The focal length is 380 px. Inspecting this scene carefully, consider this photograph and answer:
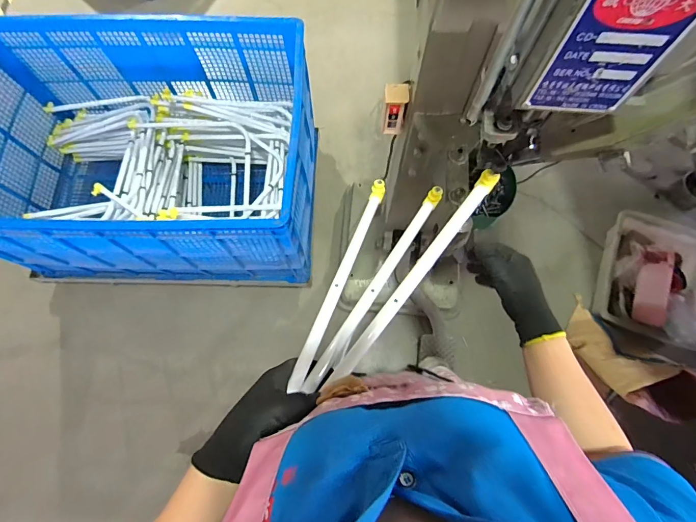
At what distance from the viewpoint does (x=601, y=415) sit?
1.403 feet

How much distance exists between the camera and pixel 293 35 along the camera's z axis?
116.2 cm

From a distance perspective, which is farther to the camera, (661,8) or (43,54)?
(43,54)

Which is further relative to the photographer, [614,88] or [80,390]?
[80,390]

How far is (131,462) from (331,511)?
1.584 meters

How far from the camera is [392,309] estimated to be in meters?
0.454

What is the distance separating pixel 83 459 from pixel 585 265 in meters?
2.253

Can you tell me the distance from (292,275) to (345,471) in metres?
1.189

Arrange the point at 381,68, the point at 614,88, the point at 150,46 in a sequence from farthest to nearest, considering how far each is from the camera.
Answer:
the point at 381,68
the point at 150,46
the point at 614,88

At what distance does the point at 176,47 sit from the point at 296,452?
1.410m

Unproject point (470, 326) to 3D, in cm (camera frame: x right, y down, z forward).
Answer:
(47.9, 25.7, 150.3)

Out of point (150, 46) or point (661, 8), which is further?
point (150, 46)

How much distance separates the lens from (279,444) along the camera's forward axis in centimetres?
30.0

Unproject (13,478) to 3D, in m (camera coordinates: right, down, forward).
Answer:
(-1.262, 0.822, 1.443)

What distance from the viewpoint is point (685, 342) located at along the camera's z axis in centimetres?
142.1

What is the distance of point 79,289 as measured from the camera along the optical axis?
1.539 meters

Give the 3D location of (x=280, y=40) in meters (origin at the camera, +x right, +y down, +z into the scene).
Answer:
(-0.213, -0.704, 1.219)

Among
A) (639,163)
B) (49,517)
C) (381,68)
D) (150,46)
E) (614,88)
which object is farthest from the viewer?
(381,68)

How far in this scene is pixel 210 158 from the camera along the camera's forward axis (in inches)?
62.52

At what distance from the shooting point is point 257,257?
123.6cm

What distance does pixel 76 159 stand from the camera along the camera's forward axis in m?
1.635

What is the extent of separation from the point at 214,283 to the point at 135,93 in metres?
0.802

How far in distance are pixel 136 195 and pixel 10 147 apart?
518 millimetres
